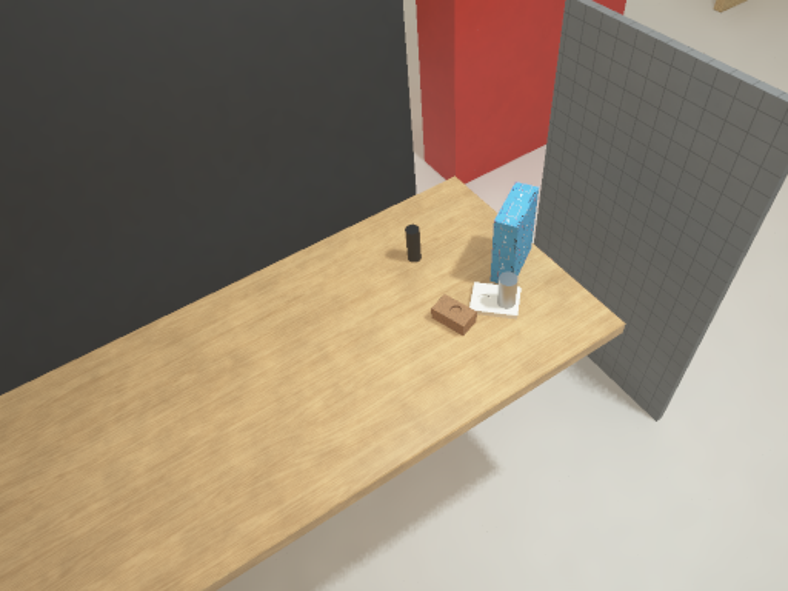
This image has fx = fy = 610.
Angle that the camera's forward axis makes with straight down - 40°
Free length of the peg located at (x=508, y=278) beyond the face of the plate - 62 millimeters
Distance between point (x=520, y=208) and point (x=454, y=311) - 209 millimeters
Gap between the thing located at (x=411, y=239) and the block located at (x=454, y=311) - 117 millimeters
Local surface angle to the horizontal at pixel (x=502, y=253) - 90°
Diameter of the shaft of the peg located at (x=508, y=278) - 33 millimeters
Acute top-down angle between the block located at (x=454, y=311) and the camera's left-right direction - 39°
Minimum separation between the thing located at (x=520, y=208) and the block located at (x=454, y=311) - 92 millimeters
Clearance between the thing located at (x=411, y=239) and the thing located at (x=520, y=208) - 143 millimeters
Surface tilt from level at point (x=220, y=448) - 0°
